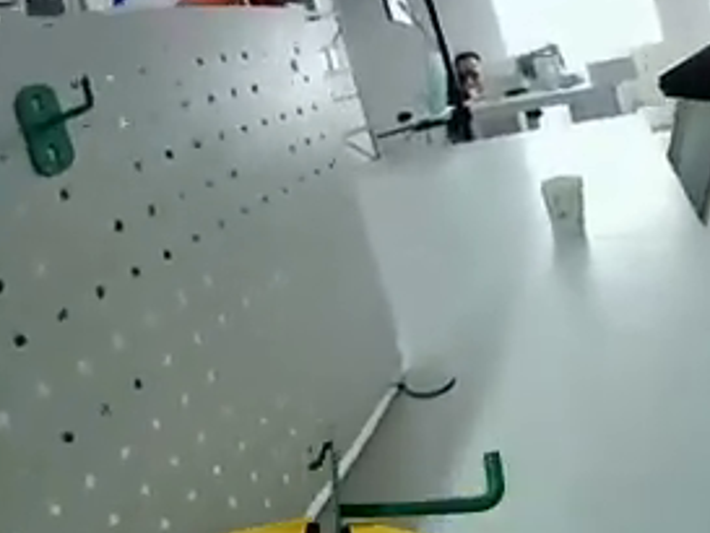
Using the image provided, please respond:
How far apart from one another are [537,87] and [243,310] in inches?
150.36

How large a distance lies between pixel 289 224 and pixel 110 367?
188 millimetres

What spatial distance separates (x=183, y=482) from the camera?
0.284 metres

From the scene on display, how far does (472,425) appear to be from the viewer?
17.83 inches

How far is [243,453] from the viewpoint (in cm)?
33.2

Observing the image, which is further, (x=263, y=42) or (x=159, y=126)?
(x=263, y=42)

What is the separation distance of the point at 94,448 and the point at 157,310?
8.3cm

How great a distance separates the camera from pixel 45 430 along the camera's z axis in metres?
0.212

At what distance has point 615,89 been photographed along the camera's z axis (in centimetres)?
306.1

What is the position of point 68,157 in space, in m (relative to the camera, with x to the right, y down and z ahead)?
(-0.137, -0.053, 0.235)

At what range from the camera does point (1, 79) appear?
0.201m

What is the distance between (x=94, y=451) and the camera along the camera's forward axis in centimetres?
23.4

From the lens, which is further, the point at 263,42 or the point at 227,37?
the point at 263,42

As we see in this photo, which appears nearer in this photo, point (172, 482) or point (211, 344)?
point (172, 482)

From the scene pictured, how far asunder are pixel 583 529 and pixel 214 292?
0.924 ft

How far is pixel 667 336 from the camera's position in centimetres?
47.6

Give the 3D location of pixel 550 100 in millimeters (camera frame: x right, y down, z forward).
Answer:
(1245, -1045, 3222)

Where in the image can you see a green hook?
(435, 508)
